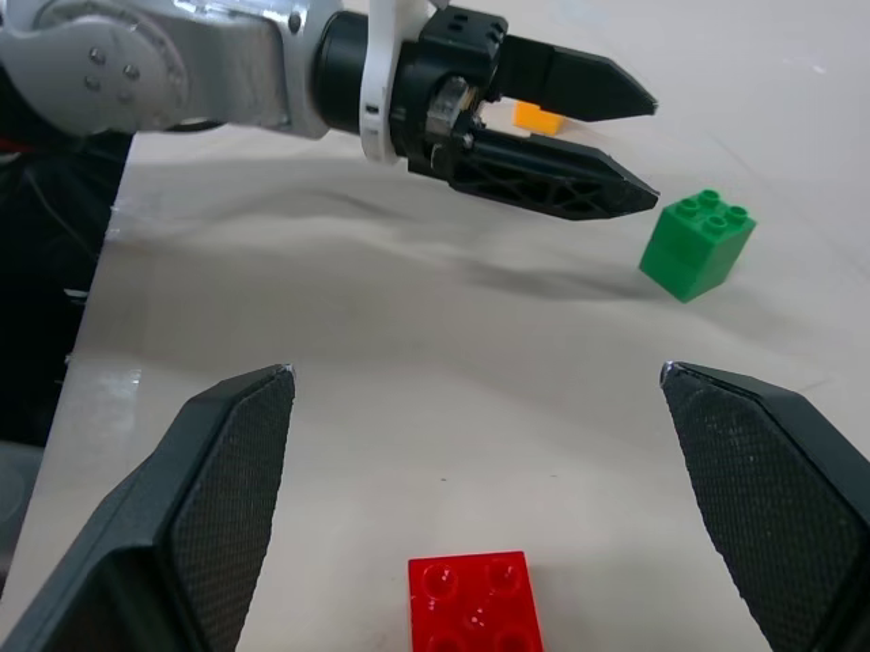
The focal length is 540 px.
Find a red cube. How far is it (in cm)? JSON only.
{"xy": [472, 603], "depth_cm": 13.3}
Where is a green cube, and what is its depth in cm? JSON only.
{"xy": [699, 238], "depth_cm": 23.5}
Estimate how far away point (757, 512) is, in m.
0.07
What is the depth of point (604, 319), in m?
0.25
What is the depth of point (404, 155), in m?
0.21
